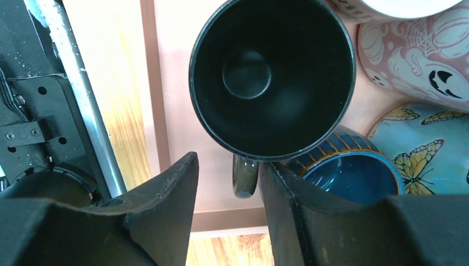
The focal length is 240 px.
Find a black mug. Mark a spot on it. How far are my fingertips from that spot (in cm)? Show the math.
Where the fingertips would meet: at (222, 160), depth ≈ 14.9 cm
Black mug: at (272, 64), depth ≈ 15.5 cm
Ahead = object depth - fingertip depth = 15.5 - 14.9 = 0.6 cm
Right of the fingertips ≈ 3.3 cm
Down from the fingertips ≈ -6.2 cm
Straight-line distance = √(ahead² + right² + down²) = √(0.6² + 3.3² + (-6.2)²) = 7.0 cm
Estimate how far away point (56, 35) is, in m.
0.172
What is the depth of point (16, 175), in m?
0.193
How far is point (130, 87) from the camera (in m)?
0.188
